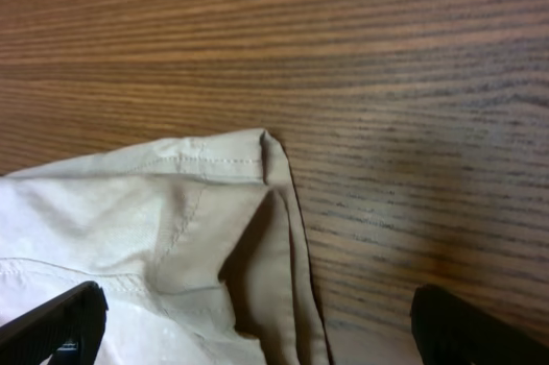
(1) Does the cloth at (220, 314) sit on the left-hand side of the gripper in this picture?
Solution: yes
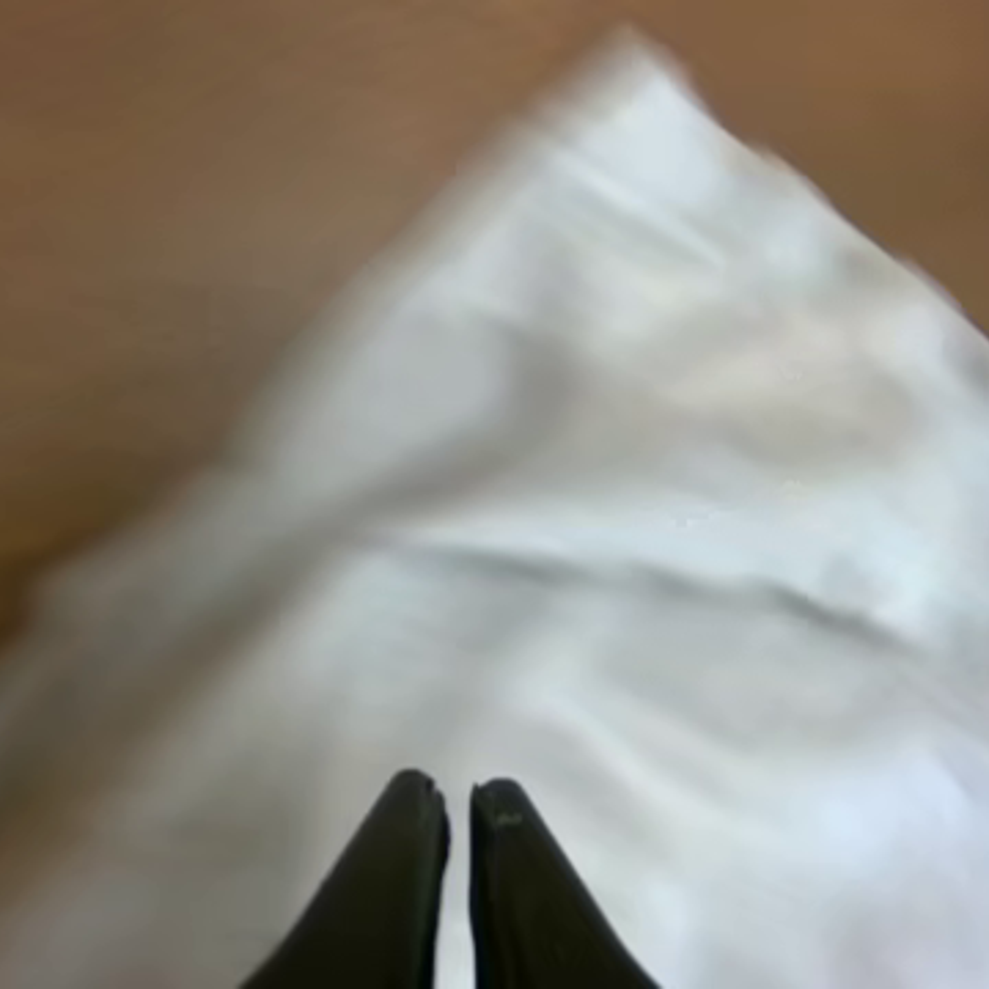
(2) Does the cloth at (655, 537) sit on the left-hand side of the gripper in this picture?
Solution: no
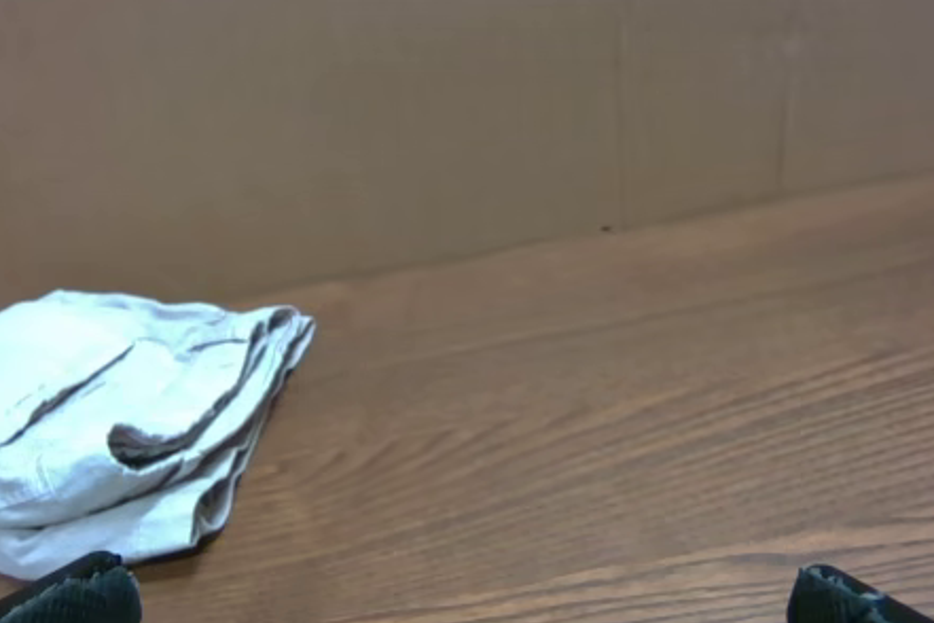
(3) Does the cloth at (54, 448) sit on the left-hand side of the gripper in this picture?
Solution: yes
